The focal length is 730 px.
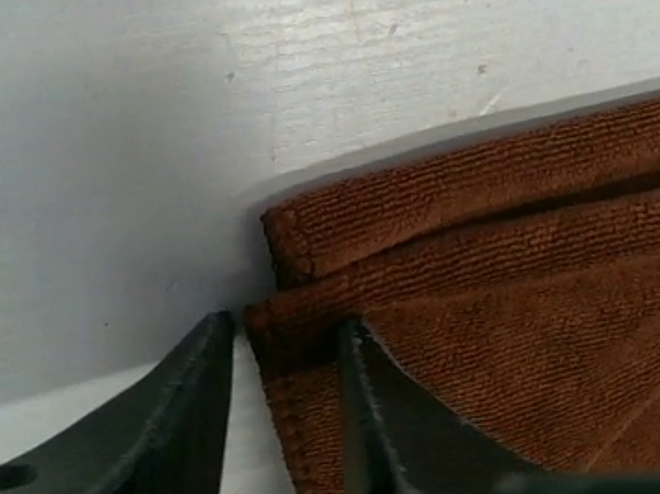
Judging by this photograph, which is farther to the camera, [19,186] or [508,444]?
[508,444]

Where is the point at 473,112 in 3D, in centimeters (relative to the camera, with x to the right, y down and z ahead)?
(2.9, -2.7, 14.5)

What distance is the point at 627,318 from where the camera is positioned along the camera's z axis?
0.18 meters

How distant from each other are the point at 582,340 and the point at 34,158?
0.424ft

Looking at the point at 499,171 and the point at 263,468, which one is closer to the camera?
the point at 499,171

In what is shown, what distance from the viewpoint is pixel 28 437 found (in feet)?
0.49

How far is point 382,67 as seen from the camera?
13.3cm

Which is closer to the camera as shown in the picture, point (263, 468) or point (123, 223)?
point (123, 223)

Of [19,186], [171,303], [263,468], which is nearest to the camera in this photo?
[19,186]

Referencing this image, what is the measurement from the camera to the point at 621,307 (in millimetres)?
173

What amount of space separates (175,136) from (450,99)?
54 millimetres

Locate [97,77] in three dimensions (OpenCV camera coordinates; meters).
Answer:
(-0.038, -0.028, 0.117)

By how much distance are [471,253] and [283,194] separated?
4.3cm

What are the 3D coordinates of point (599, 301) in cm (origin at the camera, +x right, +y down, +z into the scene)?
(6.3, 1.3, 17.1)

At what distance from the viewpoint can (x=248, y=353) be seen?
0.12 m

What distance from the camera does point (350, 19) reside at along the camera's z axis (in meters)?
0.13

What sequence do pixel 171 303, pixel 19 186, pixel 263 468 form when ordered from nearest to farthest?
pixel 19 186 < pixel 171 303 < pixel 263 468

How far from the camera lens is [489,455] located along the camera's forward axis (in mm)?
79

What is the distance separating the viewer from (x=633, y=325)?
0.18 meters

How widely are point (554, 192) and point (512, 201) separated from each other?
1.1 cm

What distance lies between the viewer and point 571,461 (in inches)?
7.77

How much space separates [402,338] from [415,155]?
41 mm

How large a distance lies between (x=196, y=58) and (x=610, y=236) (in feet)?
0.33
